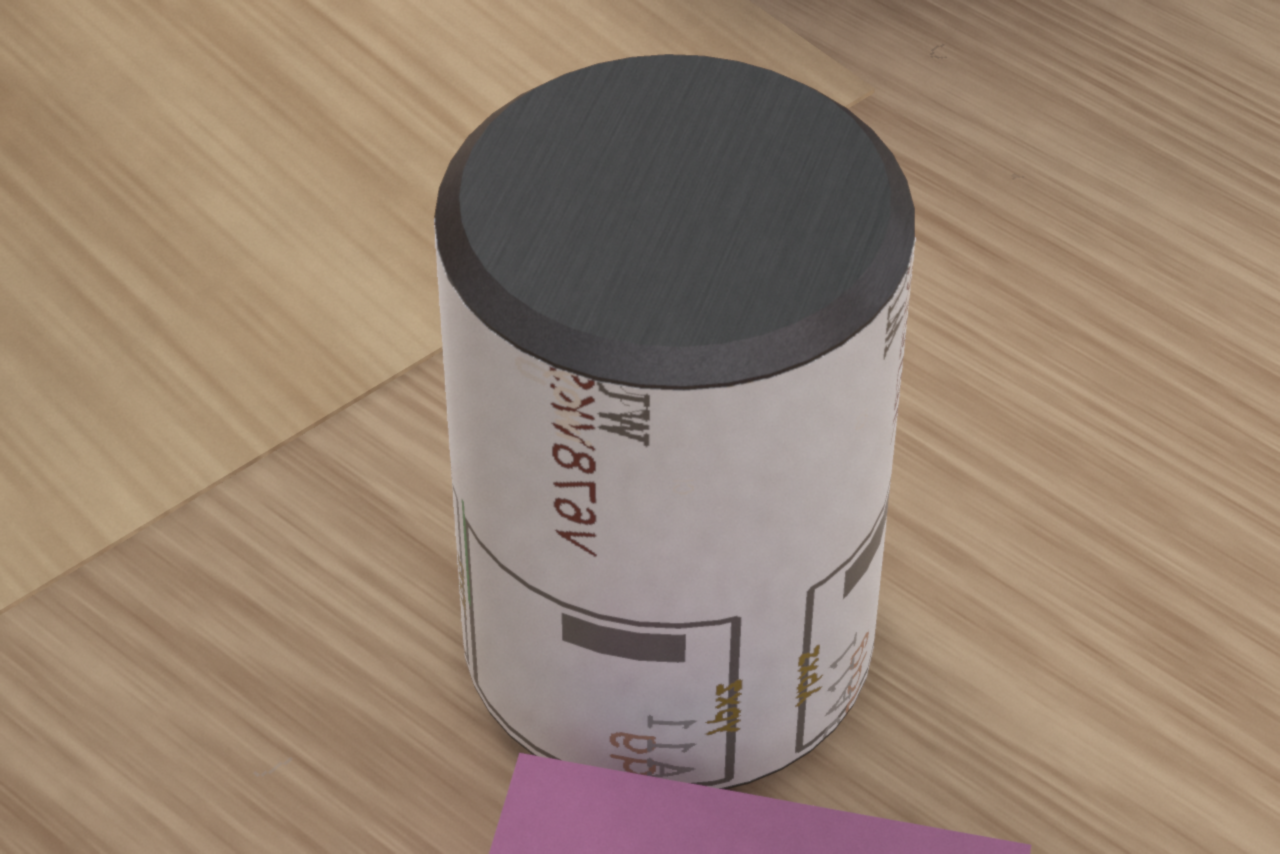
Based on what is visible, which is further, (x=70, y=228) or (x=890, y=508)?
(x=70, y=228)

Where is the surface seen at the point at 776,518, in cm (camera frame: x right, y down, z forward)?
(2.1, 1.4, 43.2)

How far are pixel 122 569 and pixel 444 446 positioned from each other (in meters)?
0.07

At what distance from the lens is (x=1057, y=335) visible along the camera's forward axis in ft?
1.84

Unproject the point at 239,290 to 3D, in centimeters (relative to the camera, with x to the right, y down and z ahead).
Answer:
(-8.1, -2.8, 56.8)

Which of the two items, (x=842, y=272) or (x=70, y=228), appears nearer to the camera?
(x=842, y=272)

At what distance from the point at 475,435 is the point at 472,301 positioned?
0.03 m

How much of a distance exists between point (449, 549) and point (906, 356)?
4.02 inches

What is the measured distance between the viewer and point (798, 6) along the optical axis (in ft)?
2.08

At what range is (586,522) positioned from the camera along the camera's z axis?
0.43 metres

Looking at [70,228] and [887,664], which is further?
[70,228]

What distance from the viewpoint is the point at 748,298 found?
412 mm

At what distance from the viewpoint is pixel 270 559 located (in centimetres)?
52.1

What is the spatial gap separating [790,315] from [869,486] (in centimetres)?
4.9

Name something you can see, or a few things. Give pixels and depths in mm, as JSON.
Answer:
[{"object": "can", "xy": [672, 411], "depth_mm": 409}]

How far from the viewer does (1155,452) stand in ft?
1.77

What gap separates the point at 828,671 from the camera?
0.47m

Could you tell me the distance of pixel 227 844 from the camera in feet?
1.57
